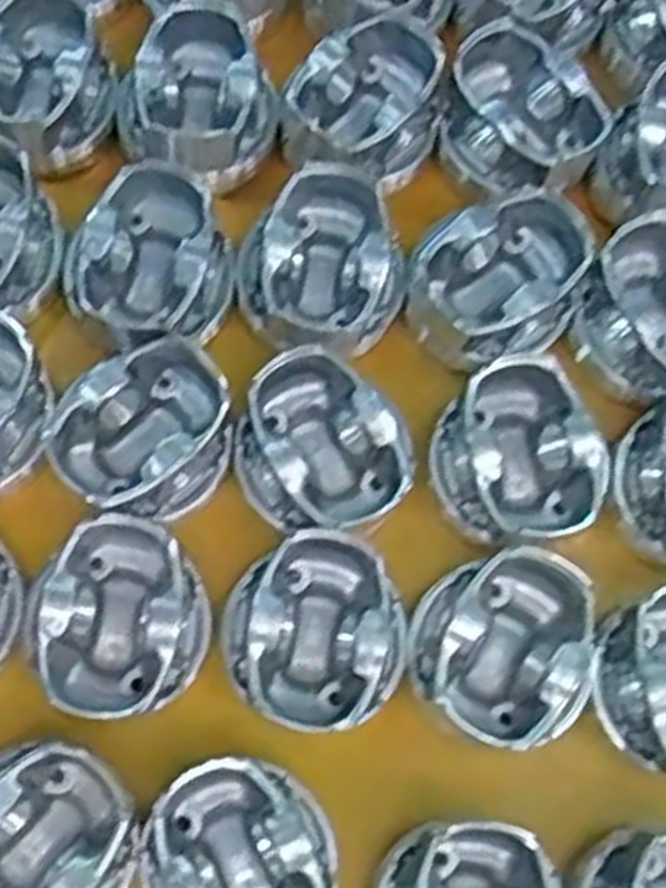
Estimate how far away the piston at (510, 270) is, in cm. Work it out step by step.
Endpoints: (408, 264), (590, 264)
Real size ~ 8.9 cm
Size in pixels = 590 - 408 = 182 px
Focal length ~ 1060 px
Depth = focal length * real size / size in pixels = 1060 * 8.9 / 182 = 51.8 cm
